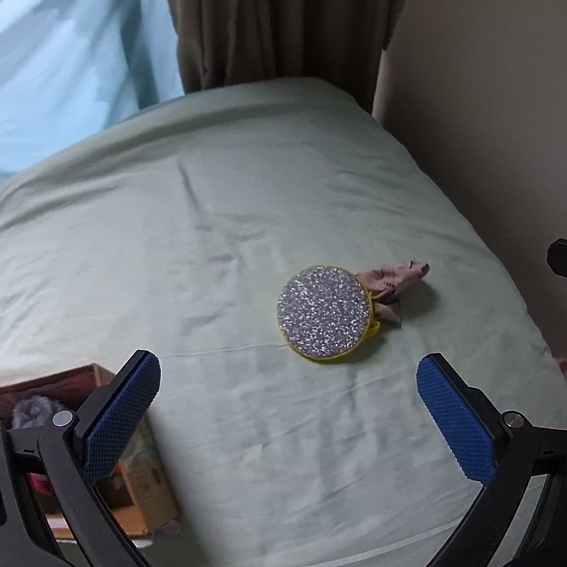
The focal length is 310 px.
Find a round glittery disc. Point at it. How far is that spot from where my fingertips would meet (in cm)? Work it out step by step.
Where the fingertips would meet: pixel (287, 351), depth ~ 13.1 cm
Round glittery disc: pixel (324, 305), depth ~ 34.4 cm
Forward = object depth - fingertip depth = 34.4 - 13.1 = 21.3 cm
Right of the fingertips ~ 4.1 cm
Down from the fingertips ~ 0.3 cm
Straight-line distance = sqrt(forward**2 + right**2 + down**2) = sqrt(21.3**2 + 4.1**2 + 0.3**2) = 21.7 cm
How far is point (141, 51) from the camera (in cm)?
59.7
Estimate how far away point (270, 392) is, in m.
0.32
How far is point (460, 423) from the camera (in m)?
0.07
